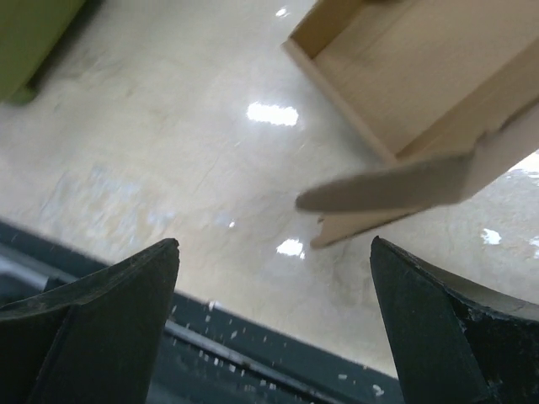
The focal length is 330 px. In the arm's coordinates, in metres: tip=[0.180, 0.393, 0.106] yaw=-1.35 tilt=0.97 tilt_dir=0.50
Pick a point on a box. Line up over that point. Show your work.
Box: at (433, 79)
Where the gripper would land: (321, 237)
Error right in the image: about 0.074 m
Error up in the image: about 0.101 m
Image right, in the arm's axes = (cos(yaw), sin(yaw)) = (cos(-1.35), sin(-1.35)) = (0.219, -0.976)
Image up, in the arm's axes = (-sin(yaw), cos(yaw)) = (0.976, 0.219)
Move = error right * image right + error up * image up = 0.074 * (0.219, -0.976) + 0.101 * (0.976, 0.219) = (0.115, -0.050) m
Goal = tip + move = (0.180, 0.393) + (0.115, -0.050) = (0.295, 0.343) m
Length of the move = sqrt(0.115^2 + (-0.050)^2) = 0.125 m
Lined up before moving (within 0.02 m)? 0.125 >= 0.02, so no
